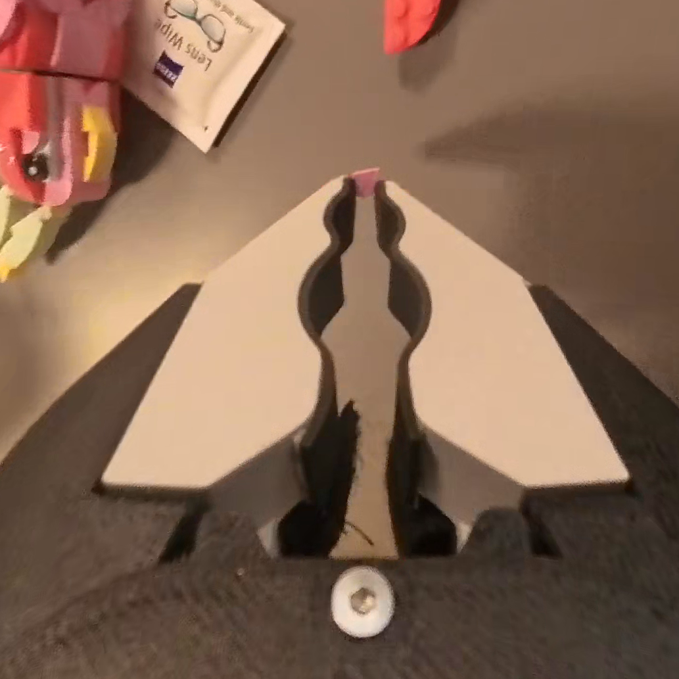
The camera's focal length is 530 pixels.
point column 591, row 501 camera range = 6.6 centimetres
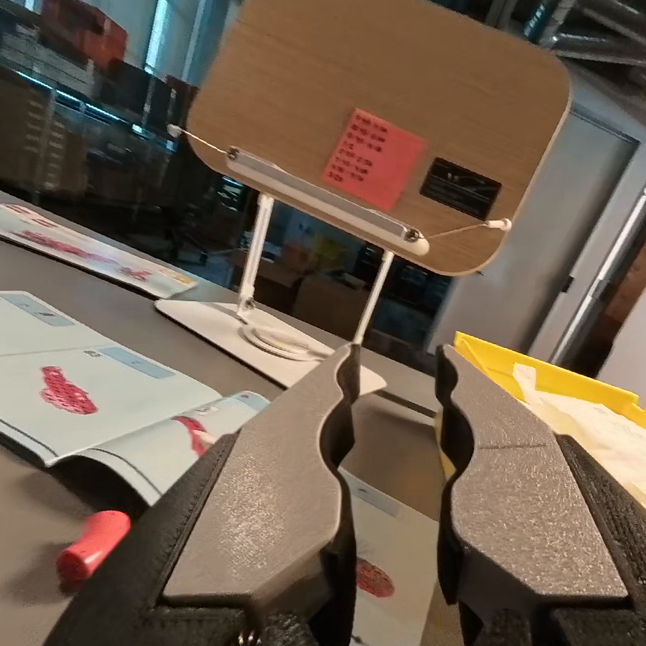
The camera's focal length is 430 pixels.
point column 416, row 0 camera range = 46.2 centimetres
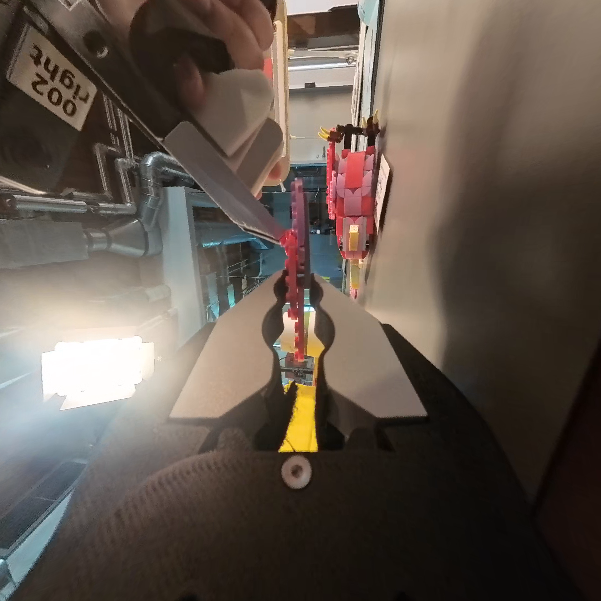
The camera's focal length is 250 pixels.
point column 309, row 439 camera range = 24.1 centimetres
